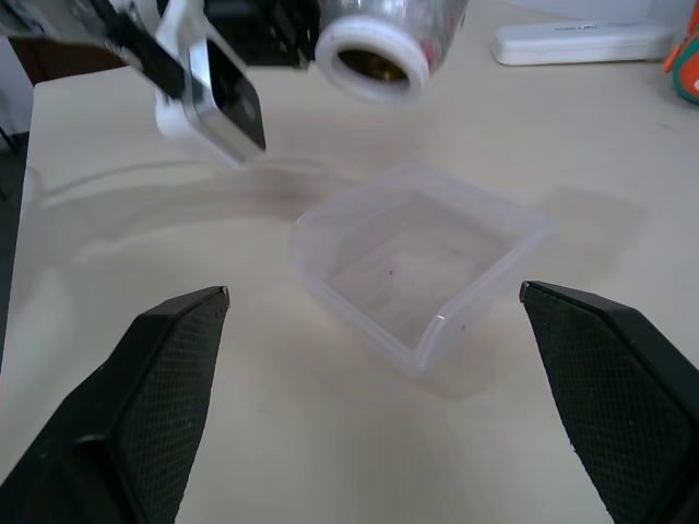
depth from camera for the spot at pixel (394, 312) Around 0.239 meters.
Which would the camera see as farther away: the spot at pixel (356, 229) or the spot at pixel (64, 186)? That's the spot at pixel (64, 186).
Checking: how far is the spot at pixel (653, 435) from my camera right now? Somewhere near 0.061 meters.
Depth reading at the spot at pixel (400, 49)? 0.150 meters or so.
